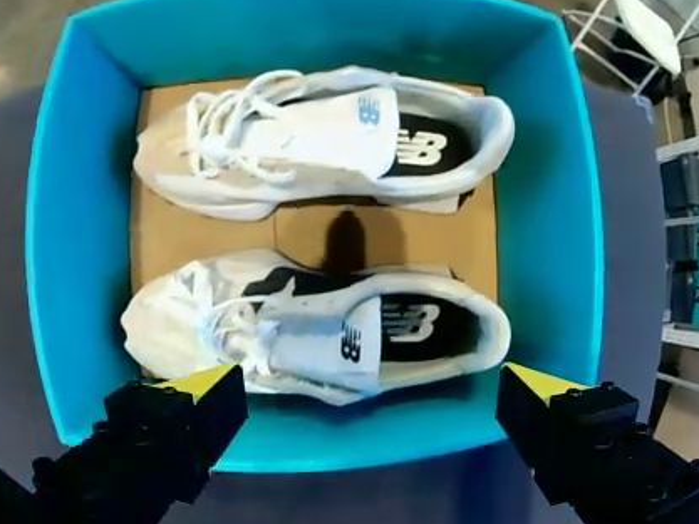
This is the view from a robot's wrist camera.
Q1. Distance of point (461, 397) from camera < 20 centimetres?
A1. No.

Q2. Distance of point (267, 442) from camera < 10 centimetres?
A2. No.

Q3. Distance of point (637, 82) from camera < 50 centimetres?
A3. No.

Q4. Distance of point (537, 278) from camera < 18 centimetres?
A4. No.

Q5. Distance of point (468, 226) from camera < 20 centimetres?
A5. No.

Q6. Distance of point (193, 0) from camera < 40 centimetres?
A6. Yes.

Q7. In this image, is point (141, 283) over 10 centimetres away from the camera?
A7. Yes.

